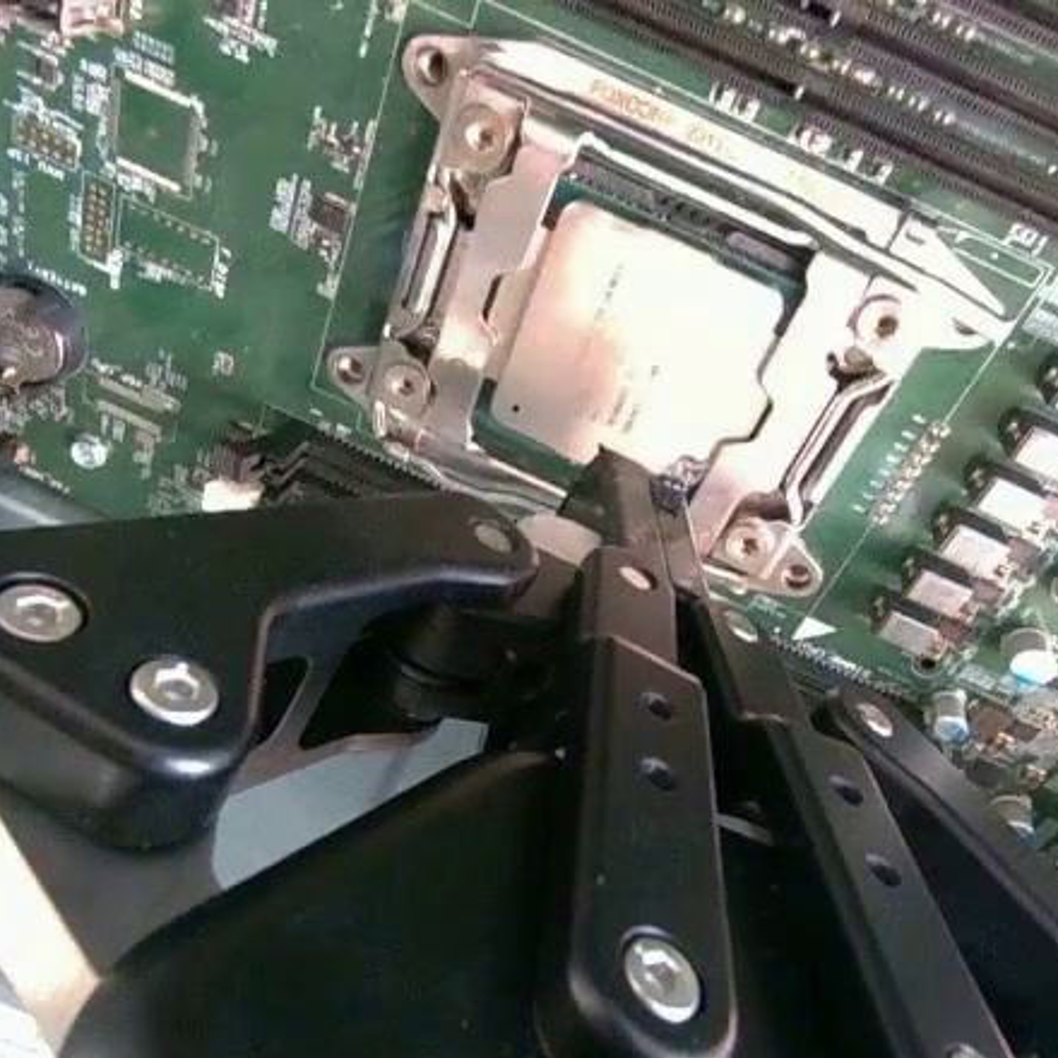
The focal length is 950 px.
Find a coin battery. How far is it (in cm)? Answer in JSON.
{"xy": [22, 335], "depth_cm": 18.9}
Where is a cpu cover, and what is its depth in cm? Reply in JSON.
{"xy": [486, 171], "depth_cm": 15.2}
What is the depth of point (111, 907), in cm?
6.5
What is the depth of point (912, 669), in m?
0.189
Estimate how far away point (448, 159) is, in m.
0.151
